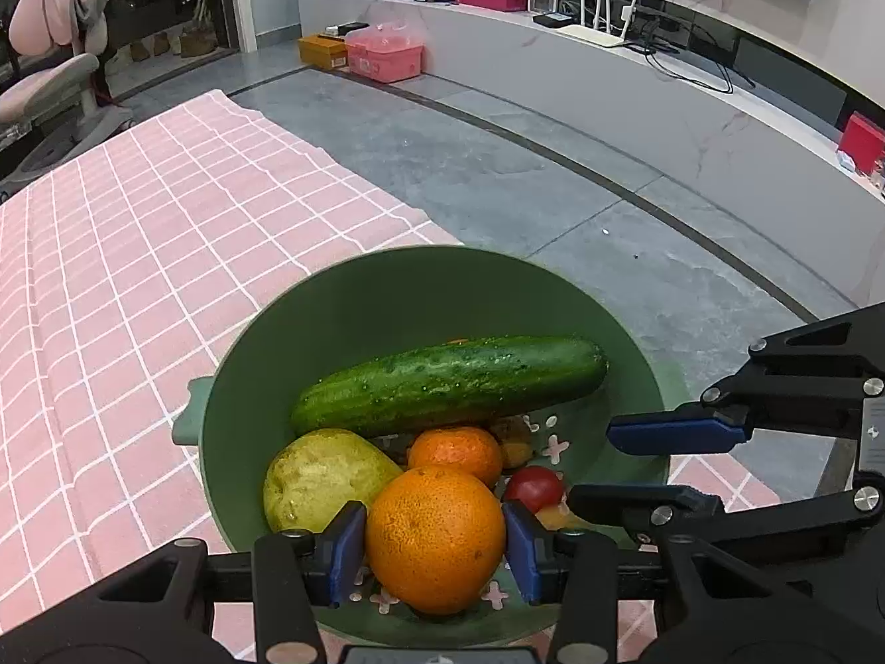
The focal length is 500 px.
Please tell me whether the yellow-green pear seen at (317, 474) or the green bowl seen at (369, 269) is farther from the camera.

the green bowl

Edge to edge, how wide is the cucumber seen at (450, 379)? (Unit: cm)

3.9 cm

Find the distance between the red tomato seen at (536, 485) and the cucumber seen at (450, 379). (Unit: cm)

6.9 cm

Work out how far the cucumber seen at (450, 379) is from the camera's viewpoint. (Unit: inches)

8.7 in

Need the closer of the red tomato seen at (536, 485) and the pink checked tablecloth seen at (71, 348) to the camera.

the red tomato

